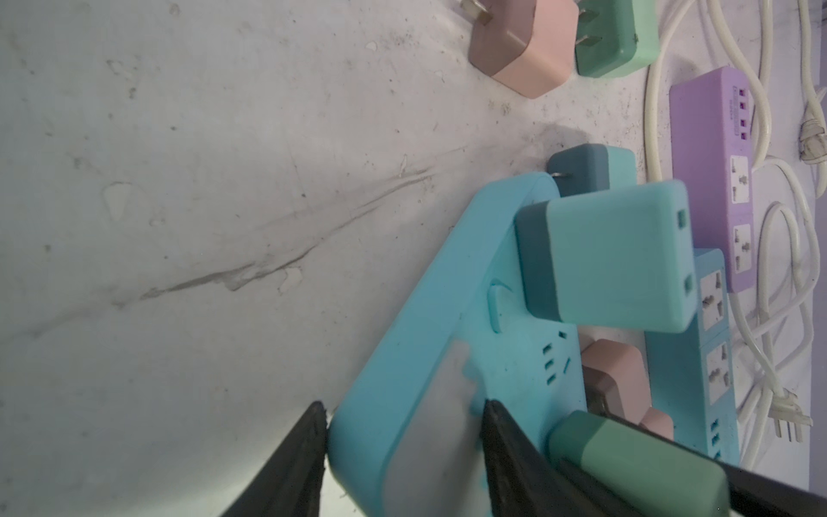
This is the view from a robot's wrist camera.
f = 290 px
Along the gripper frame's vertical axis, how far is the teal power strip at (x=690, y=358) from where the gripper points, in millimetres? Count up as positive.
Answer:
-61
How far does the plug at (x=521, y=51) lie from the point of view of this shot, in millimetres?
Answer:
132
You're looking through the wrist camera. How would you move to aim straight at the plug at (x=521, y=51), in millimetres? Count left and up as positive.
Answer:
-53, 105
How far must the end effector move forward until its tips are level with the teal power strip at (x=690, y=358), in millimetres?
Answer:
84
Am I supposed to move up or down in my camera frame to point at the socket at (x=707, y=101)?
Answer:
up
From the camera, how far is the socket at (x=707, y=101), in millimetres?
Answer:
218
